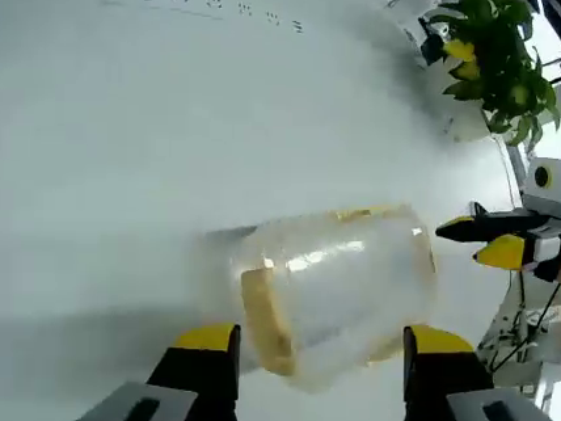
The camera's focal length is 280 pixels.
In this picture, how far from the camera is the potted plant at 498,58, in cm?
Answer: It's 32.2 cm away.
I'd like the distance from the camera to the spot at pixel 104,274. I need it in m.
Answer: The spot at pixel 104,274 sits about 0.154 m away.
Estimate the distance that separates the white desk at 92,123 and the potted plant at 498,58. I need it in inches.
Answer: It comes to 22.9 in.
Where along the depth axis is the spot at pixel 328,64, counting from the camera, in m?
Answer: Maybe 0.336 m.
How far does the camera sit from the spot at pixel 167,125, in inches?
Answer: About 7.9 in from the camera.
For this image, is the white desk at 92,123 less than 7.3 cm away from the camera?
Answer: no
